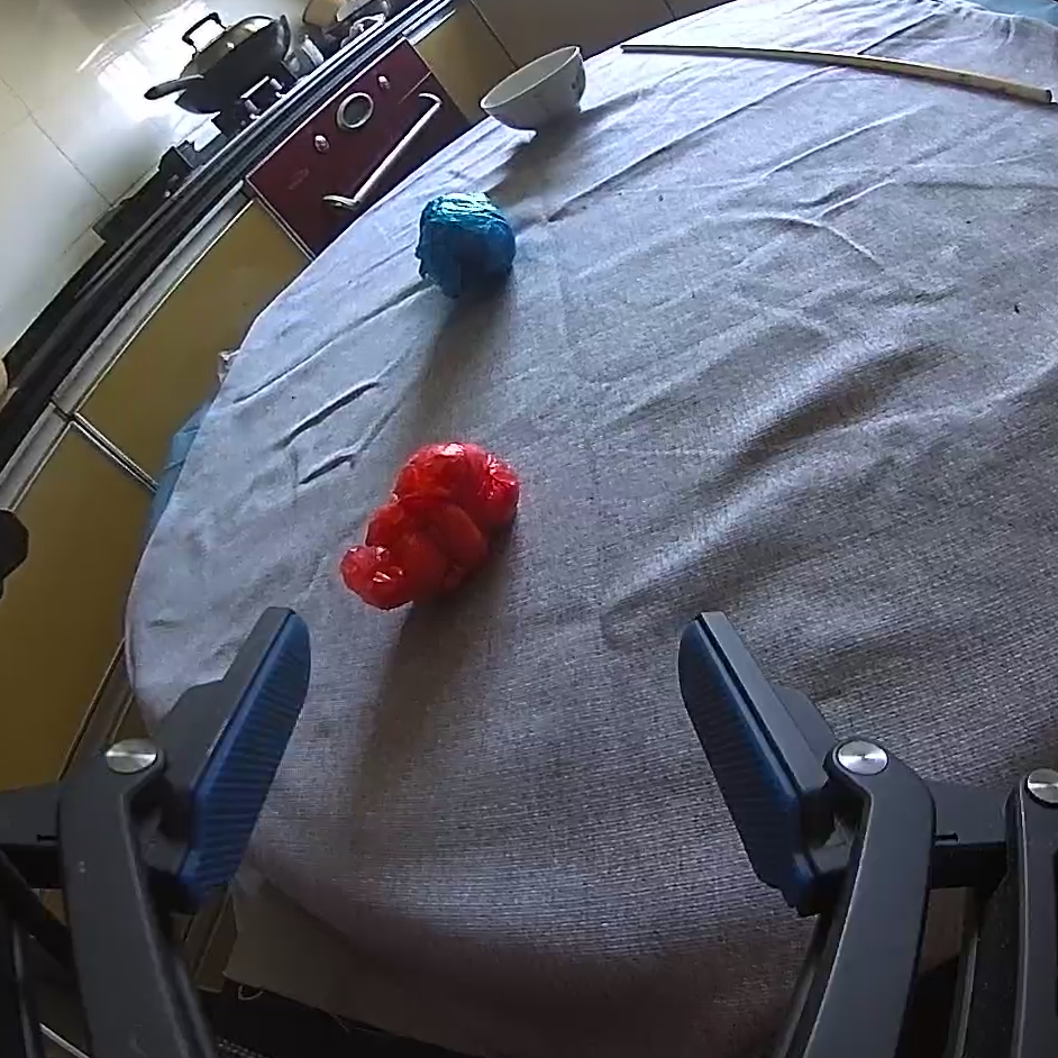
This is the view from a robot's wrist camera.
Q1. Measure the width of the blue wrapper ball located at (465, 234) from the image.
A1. 6.6 centimetres

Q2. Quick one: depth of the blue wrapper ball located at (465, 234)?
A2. 43.6 centimetres

